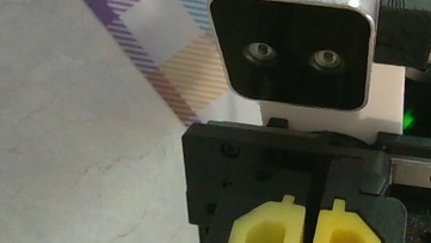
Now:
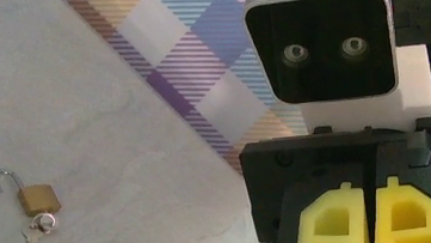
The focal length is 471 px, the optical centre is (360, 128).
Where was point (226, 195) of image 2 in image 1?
[147, 118]
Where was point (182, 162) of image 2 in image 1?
[101, 74]
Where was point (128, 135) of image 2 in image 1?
[40, 34]
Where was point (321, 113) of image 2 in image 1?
moved
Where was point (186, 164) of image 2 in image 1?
[106, 78]
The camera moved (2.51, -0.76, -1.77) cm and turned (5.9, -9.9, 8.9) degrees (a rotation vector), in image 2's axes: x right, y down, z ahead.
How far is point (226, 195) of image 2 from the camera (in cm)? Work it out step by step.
In image 1: (147, 118)
Lens distortion: small
Without the rotation = (147, 118) rotated by (-5.9, 9.9, -8.9) degrees = (242, 191)
Shift in x = 242 - 226 = 16 px
Pixels from centre = 242 - 360 = -118 px
Depth = (focal length * move right - pixels from centre * move ahead) / shift = (471 * 2.51 - (-118) * (-1.77)) / 16 = (1182.21 - 208.86) / 16 = 973.35 / 16 = 60.8 cm
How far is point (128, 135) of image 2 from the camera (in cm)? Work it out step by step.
In image 1: (40, 34)
Lens distortion: too large to triangulate
Depth ~ 55.0 cm
